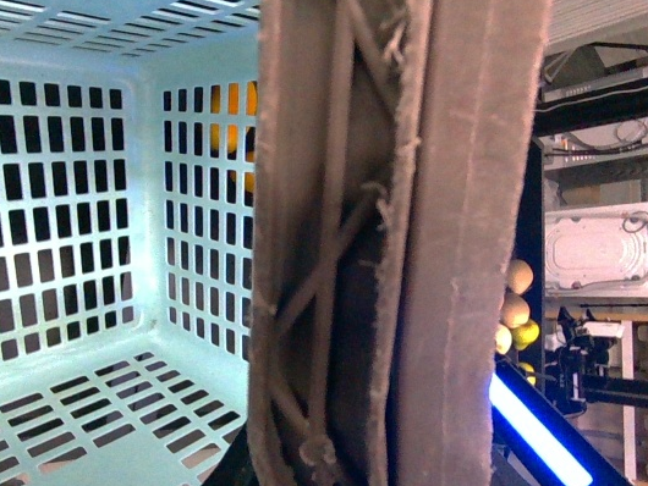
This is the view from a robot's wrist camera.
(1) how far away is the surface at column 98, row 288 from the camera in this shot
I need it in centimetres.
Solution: 34.1 cm
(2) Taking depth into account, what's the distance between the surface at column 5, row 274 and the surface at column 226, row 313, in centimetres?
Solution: 13.8 cm
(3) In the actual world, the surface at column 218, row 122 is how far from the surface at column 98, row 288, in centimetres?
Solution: 15.2 cm
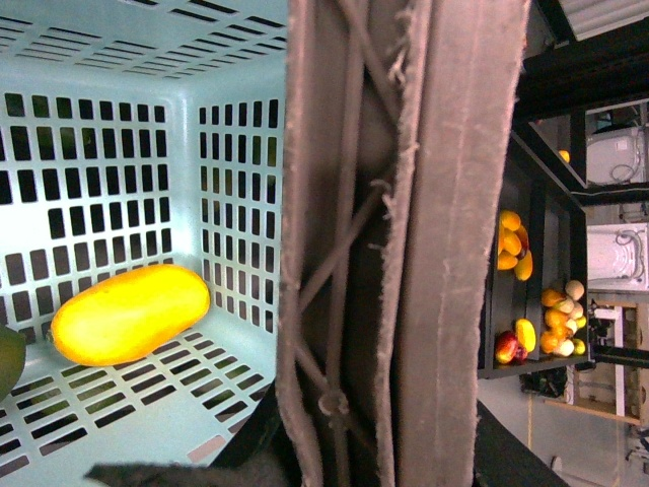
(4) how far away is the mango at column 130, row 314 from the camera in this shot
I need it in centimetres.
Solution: 28.4 cm
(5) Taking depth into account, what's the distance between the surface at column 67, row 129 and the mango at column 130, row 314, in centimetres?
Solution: 13.1 cm
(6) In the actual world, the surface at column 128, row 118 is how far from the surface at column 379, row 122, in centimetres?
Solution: 28.3 cm
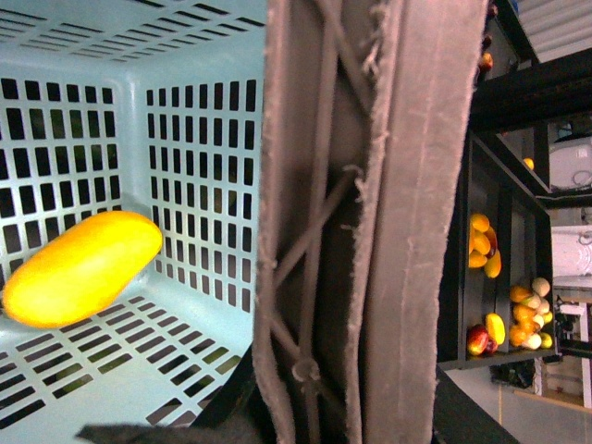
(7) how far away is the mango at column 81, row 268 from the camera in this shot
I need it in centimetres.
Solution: 26.1 cm
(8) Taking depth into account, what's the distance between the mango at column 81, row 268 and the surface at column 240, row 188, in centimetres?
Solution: 12.6 cm
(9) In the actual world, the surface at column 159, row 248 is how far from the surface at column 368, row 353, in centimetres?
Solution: 27.6 cm
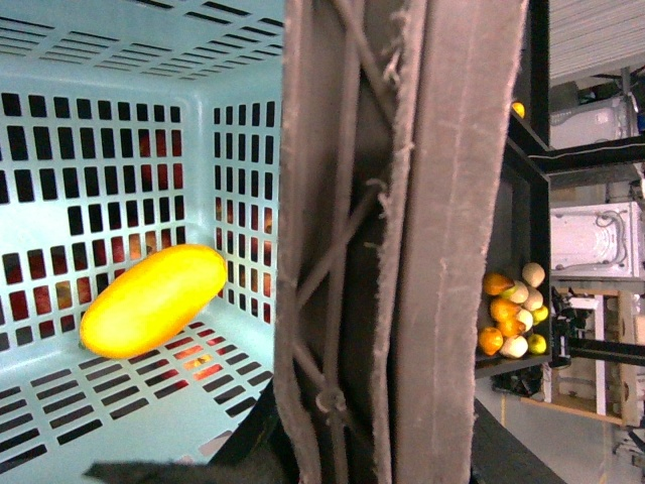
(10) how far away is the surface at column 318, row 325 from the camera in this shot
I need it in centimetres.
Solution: 7.6 cm
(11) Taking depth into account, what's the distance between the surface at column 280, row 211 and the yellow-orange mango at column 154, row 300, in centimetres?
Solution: 24.7 cm
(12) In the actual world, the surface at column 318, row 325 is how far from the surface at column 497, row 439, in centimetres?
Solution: 3.9 cm
